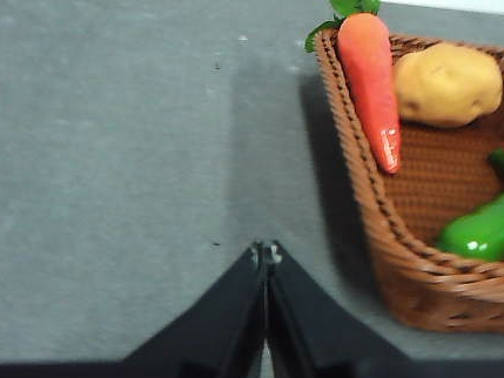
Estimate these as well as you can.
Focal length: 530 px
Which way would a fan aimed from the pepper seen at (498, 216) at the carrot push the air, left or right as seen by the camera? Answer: left
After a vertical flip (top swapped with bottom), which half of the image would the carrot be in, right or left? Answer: right
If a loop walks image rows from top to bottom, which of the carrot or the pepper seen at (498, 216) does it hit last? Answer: the pepper
